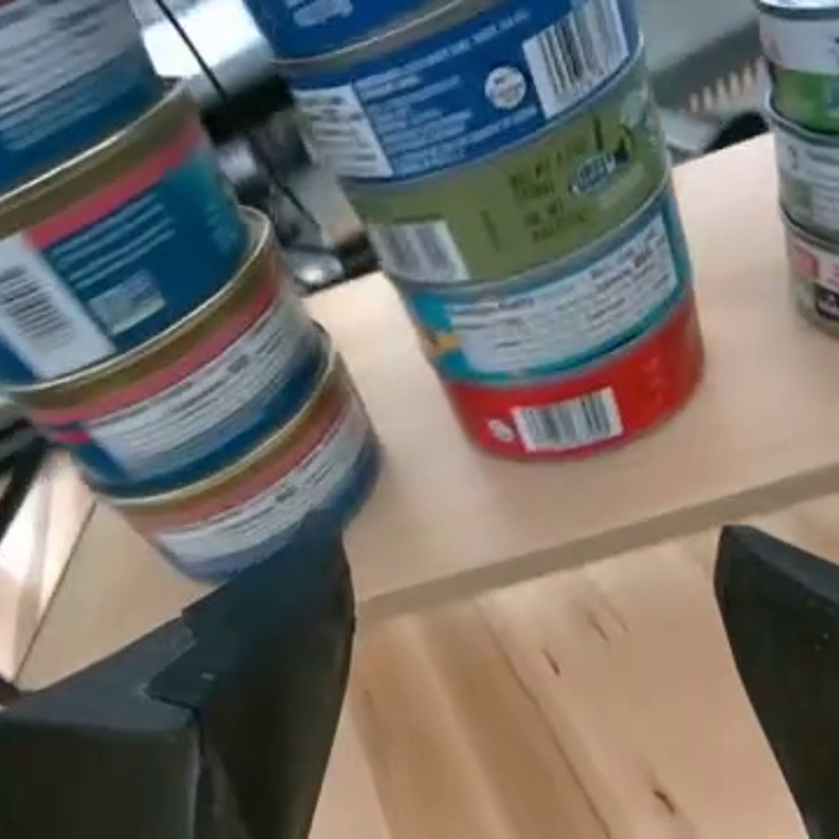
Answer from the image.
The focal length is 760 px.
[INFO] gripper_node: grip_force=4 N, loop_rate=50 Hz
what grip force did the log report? The log reported a grip force of 4 N.
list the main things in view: Stacked cans, a light wooden board, a wood-grain surface below it, two dark gripper fingers and some blurry metallic clutter behind.
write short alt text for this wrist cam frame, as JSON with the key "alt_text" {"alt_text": "Stacked cans on a light wooden board, seen between two dark gripper fingers"}
whats the distance to the stacks at pixel column 530, row 257 from the gripper fingers Roughly 92mm.
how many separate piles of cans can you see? There are three piles of cans in view.
